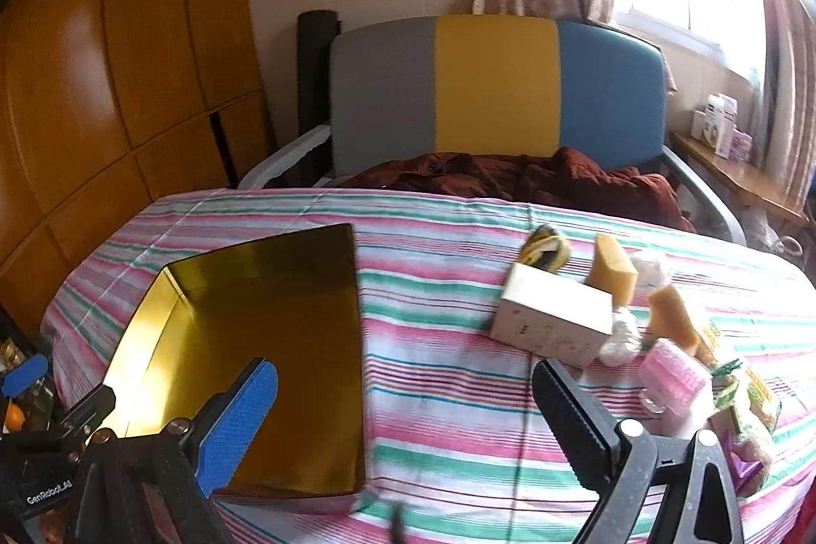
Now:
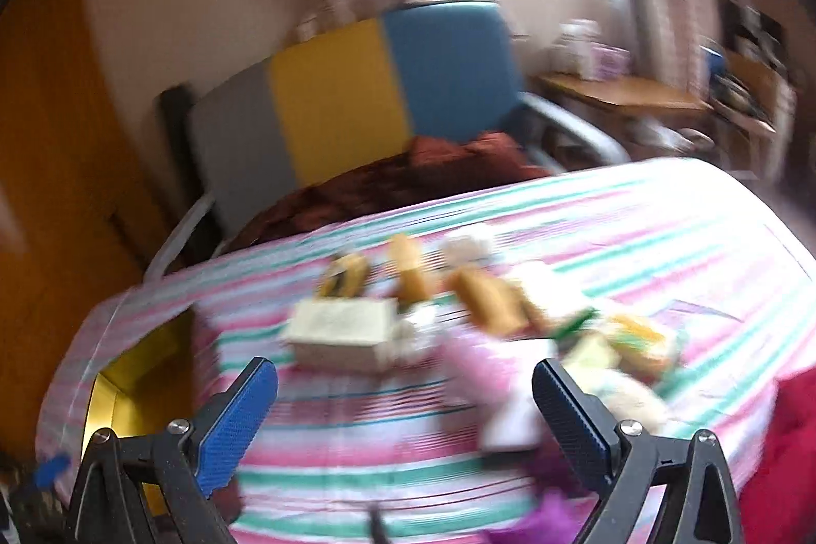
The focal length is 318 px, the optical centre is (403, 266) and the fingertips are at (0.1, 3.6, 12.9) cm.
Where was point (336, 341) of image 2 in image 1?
[568, 318]
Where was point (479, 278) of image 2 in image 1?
[683, 302]
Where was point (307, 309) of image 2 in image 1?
[528, 274]
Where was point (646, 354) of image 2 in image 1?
[762, 408]
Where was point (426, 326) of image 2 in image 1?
[634, 331]
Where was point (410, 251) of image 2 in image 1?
[621, 254]
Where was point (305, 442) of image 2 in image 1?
[487, 424]
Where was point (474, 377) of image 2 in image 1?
[677, 389]
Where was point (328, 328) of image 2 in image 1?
[556, 302]
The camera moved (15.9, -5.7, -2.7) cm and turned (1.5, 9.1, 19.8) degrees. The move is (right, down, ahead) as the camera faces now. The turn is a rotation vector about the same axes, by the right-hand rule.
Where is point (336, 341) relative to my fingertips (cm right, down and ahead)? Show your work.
In image 1: (568, 318)
Lens distortion: too large to triangulate
Depth: about 26.7 cm
Right of the camera: about -5.8 cm
Down from the camera: about 6.5 cm
Offset = (right, down, depth) - fingertips = (-5.8, 6.5, 26.7) - (0.1, 3.6, 12.9) = (-5.9, 2.9, 13.8) cm
Would the fingertips close on that exact spot? no
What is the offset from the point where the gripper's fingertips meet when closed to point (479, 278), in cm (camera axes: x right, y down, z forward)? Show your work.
In image 1: (683, 302)
Lens distortion: too large to triangulate
Depth: about 27.8 cm
Right of the camera: about 6.8 cm
Down from the camera: about 1.0 cm
Offset = (right, down, depth) - fingertips = (6.8, 1.0, 27.8) - (0.1, 3.6, 12.9) = (6.7, -2.6, 14.9) cm
Would the fingertips close on that exact spot? no
